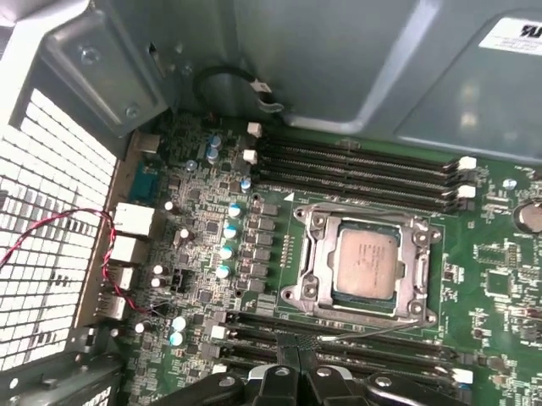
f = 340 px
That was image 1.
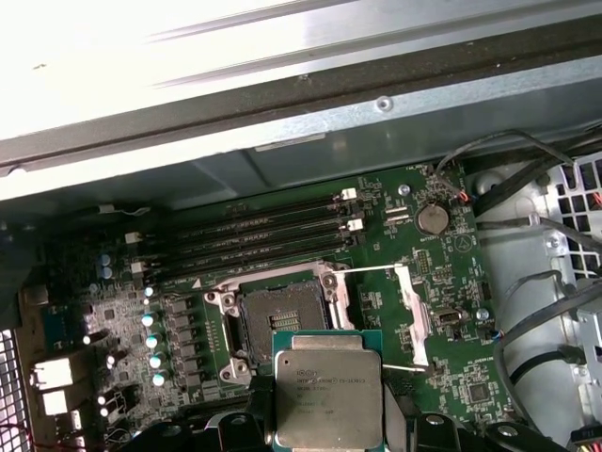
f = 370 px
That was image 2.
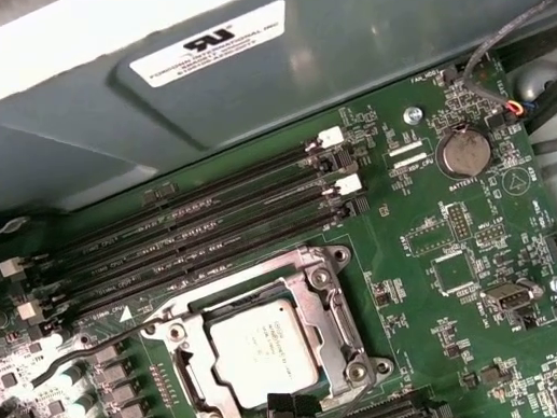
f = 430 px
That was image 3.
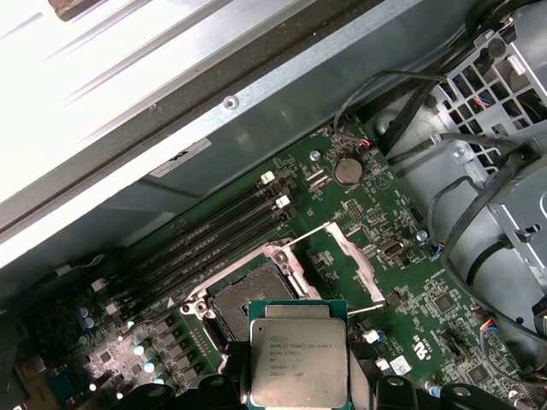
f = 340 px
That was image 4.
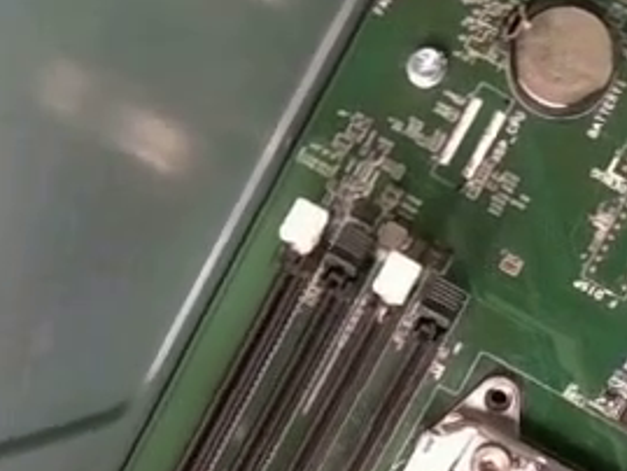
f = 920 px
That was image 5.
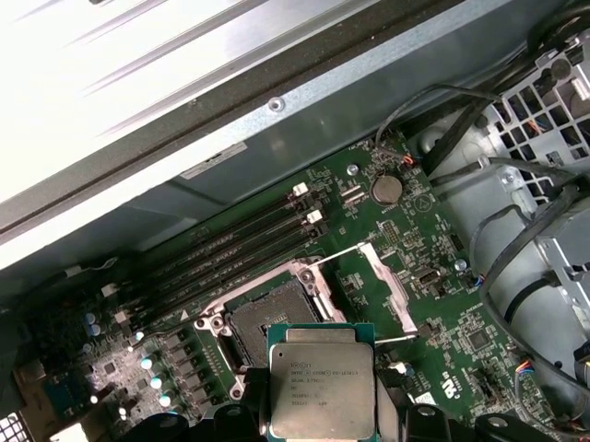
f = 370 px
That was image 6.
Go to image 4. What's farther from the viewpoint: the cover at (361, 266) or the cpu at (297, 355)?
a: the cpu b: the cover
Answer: b: the cover
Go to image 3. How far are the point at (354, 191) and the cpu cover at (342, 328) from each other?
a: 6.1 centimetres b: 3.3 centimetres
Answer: a: 6.1 centimetres
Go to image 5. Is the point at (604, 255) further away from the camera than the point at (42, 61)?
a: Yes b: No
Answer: a: Yes
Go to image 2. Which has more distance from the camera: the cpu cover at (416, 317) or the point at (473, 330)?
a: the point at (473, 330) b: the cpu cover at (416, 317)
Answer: a: the point at (473, 330)
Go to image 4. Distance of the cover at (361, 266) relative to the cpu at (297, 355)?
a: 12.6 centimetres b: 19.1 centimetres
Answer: a: 12.6 centimetres
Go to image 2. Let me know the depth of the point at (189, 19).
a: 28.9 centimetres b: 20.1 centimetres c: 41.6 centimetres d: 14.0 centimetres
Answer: a: 28.9 centimetres
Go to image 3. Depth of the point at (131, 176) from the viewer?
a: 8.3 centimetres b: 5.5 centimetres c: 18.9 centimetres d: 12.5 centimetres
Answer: c: 18.9 centimetres
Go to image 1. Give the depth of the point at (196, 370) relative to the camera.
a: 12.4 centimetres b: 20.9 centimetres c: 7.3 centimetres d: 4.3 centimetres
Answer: b: 20.9 centimetres
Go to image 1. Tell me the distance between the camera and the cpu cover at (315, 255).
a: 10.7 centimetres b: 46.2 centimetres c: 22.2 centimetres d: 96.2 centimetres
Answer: c: 22.2 centimetres
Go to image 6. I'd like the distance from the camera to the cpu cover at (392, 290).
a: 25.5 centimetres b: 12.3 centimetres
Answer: a: 25.5 centimetres
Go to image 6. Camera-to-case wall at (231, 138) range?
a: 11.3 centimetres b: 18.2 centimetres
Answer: a: 11.3 centimetres
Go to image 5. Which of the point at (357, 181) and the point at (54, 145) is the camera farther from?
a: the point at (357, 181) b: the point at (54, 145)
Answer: a: the point at (357, 181)
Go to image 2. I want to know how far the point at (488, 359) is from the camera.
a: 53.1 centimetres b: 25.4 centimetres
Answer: b: 25.4 centimetres
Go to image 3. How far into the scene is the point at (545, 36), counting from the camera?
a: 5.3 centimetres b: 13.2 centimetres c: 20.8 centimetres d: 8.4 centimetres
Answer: c: 20.8 centimetres
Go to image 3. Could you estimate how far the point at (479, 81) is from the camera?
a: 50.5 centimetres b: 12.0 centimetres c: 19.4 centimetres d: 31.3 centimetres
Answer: c: 19.4 centimetres
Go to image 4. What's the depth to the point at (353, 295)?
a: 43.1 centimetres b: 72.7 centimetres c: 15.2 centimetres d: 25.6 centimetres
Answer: d: 25.6 centimetres
